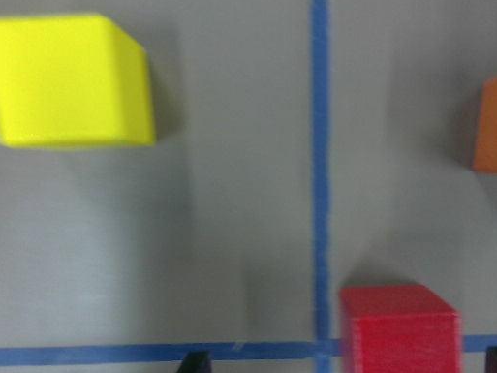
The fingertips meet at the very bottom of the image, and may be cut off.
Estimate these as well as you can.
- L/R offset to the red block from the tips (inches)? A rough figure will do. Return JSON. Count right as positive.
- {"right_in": 1}
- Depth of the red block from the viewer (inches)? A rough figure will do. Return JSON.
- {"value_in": 8}
